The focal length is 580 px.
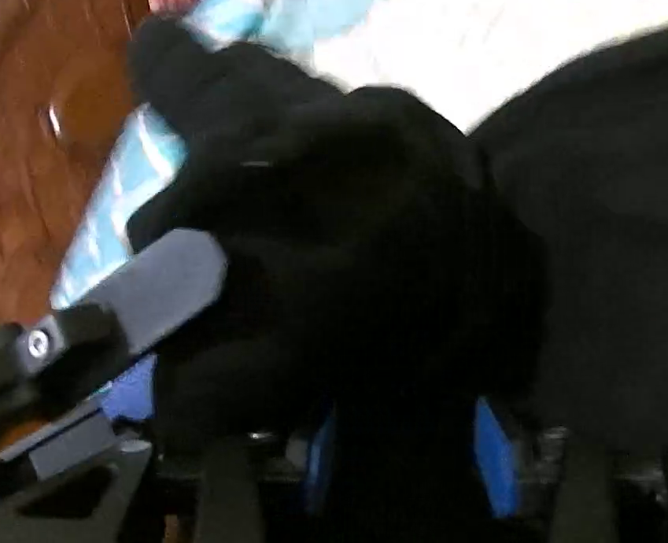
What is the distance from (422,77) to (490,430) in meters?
0.312

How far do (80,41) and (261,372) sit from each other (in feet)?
3.387

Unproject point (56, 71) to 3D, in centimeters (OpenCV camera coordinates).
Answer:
(-50.1, -34.9, 91.8)

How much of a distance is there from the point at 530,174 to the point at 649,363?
9.4 cm

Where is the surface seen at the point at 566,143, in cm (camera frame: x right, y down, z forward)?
(8.7, -4.9, 20.6)

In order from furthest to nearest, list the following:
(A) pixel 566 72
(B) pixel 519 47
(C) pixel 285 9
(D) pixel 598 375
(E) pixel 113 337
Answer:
(C) pixel 285 9 > (B) pixel 519 47 > (A) pixel 566 72 > (D) pixel 598 375 > (E) pixel 113 337

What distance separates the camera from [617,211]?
176mm

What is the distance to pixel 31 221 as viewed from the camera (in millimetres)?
885

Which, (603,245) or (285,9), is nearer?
(603,245)

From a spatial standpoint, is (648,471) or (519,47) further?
(519,47)

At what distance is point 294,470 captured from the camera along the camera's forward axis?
90mm

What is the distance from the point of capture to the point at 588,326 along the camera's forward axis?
0.577 ft

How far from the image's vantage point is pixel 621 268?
16.9 centimetres

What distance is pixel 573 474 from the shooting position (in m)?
0.077

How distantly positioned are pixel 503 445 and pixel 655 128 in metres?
0.133

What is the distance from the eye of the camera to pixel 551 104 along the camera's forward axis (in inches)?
8.55

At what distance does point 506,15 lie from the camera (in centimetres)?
31.1

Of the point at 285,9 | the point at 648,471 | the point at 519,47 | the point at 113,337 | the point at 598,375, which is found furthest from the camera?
the point at 285,9

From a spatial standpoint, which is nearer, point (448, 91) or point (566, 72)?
point (566, 72)

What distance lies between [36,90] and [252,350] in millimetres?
986

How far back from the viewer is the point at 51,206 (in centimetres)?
90.4

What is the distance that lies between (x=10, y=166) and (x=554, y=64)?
2.964ft

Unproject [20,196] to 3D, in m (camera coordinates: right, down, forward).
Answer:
(-0.530, -0.123, 0.881)
